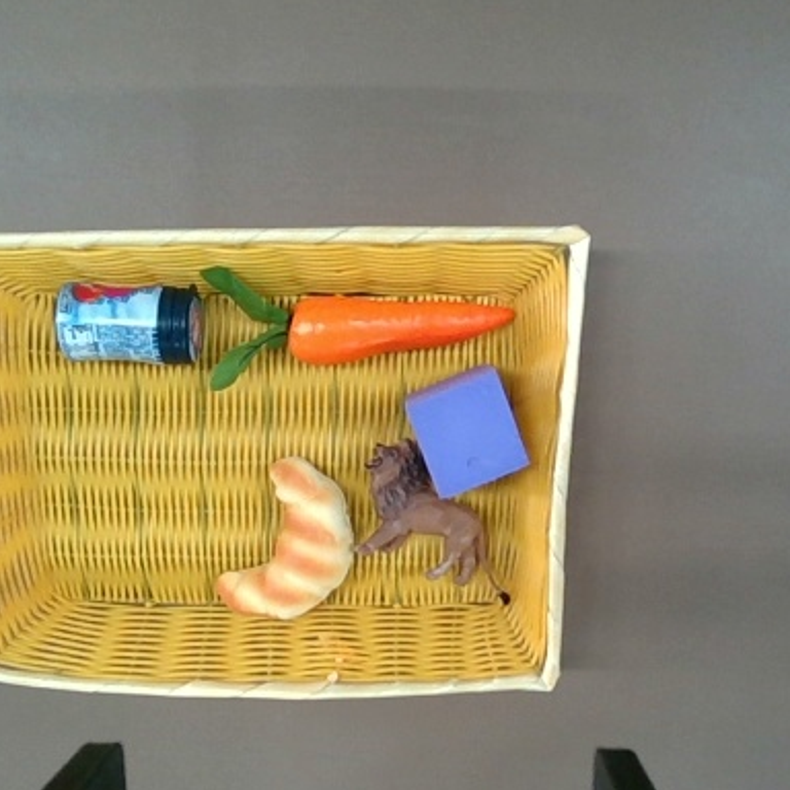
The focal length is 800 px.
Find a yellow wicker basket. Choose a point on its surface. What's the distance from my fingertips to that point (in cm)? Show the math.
Where the fingertips would meet: pixel (368, 766), depth ≈ 16.4 cm
Yellow wicker basket: pixel (564, 453), depth ≈ 47.5 cm
Forward = object depth − fingertip depth = 47.5 − 16.4 = 31.1 cm
Right of the fingertips ≈ 9.7 cm
Down from the fingertips ≈ -7.3 cm
Distance = √(forward² + right² + down²) = √(31.1² + 9.7² + (-7.3)²) = 33.4 cm
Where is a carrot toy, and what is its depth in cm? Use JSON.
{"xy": [377, 324], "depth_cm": 49.3}
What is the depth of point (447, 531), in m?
0.527
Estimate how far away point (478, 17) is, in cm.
48.4
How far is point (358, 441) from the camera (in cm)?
54.0
